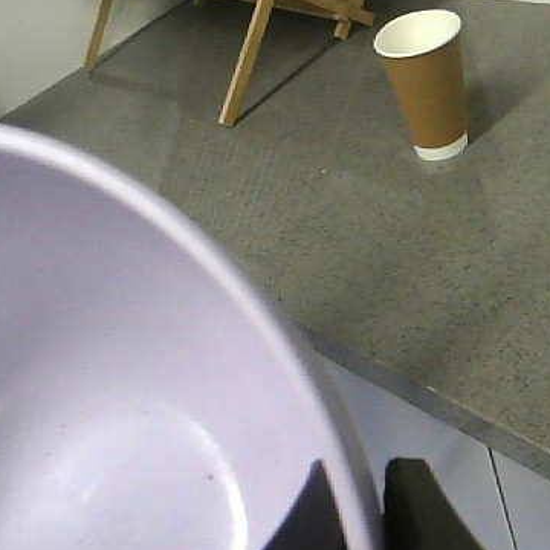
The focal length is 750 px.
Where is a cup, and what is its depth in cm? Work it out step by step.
Location: (427, 83)
Opposite edges: (391, 88), (464, 83)
Span in the image = √((464 - 391)² + (88 - 83)²) = 73 px
Real span ≈ 7.4 cm
Depth = focal length × real span / span in the image = 750 × 7.4 / 73 = 76.0 cm
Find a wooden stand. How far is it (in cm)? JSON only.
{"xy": [255, 32], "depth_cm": 97.7}
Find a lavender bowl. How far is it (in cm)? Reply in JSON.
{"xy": [83, 440], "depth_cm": 16.3}
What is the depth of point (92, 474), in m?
0.162
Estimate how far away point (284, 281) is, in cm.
73.8
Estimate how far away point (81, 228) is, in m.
0.136
